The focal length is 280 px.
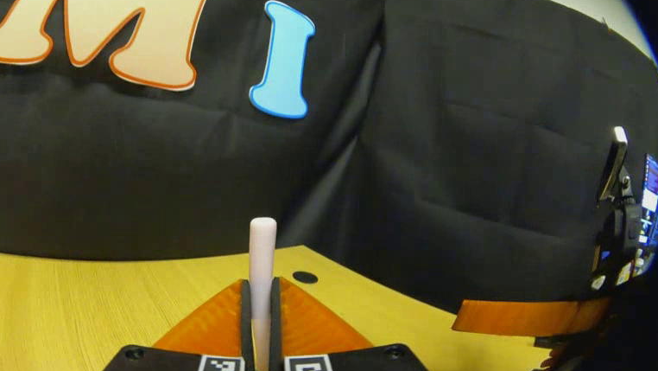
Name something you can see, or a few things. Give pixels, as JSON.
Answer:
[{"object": "yellow wood-grain tabletop", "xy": [38, 316]}]

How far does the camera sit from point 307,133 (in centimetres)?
66.1

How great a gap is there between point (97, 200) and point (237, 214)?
0.303 m

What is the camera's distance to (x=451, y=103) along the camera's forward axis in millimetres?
756

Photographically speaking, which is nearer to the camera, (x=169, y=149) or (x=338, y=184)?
(x=169, y=149)

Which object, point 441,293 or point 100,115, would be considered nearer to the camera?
point 100,115

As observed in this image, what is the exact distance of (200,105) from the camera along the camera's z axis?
0.416 meters

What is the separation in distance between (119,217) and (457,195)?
2.694 ft

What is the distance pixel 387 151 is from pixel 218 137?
53.2 centimetres

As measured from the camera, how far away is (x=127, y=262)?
15.13 inches

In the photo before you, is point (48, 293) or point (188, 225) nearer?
point (48, 293)

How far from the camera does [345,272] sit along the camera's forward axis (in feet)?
2.135

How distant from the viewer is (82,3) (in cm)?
18.0

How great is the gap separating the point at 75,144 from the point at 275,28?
17.97 inches

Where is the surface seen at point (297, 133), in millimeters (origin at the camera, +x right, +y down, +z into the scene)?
(-71, -137, 632)

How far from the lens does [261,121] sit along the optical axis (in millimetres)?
536

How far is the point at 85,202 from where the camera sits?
0.301m

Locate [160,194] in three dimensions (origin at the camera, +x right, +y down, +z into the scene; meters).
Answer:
(-0.285, 0.021, 0.408)
